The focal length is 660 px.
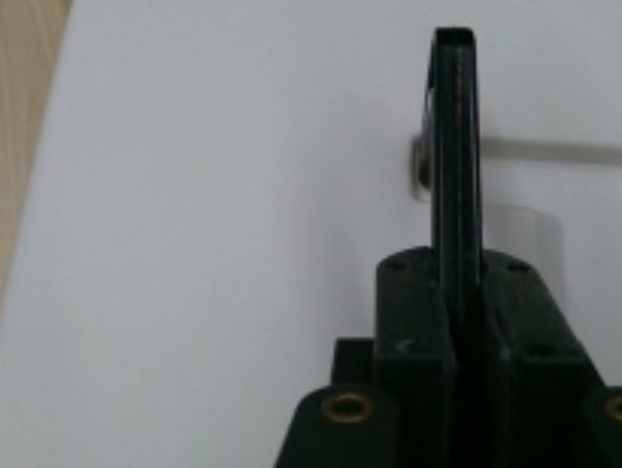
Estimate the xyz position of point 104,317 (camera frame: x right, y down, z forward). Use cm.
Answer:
(-3.7, 1.5, 12.4)

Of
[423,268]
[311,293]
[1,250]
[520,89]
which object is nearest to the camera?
[423,268]

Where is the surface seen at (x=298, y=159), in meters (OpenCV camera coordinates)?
(-0.002, -0.016, 0.144)

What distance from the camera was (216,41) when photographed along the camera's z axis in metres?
0.159

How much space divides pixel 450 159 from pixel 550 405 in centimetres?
4.6

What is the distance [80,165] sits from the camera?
0.140 metres

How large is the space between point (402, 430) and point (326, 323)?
58mm

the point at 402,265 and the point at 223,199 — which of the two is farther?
the point at 223,199

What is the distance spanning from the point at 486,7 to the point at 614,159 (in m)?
0.050

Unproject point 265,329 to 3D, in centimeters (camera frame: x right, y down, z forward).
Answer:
(-0.8, 1.8, 12.4)

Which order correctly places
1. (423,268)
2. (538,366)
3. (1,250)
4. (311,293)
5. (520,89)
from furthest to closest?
1. (1,250)
2. (520,89)
3. (311,293)
4. (423,268)
5. (538,366)

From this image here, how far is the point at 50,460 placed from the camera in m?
0.109

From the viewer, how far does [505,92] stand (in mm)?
153

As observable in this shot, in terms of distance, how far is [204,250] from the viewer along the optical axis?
13.2cm

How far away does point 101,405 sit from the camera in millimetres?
115

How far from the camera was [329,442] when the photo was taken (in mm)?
64

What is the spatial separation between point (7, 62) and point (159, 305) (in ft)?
1.033

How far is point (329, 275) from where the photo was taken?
0.426 feet

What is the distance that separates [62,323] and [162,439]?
0.029m

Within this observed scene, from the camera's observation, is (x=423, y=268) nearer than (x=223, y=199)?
Yes

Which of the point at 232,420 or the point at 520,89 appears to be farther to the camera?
the point at 520,89

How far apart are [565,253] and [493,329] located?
2.61 inches

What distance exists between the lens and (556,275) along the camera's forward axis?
0.135 m
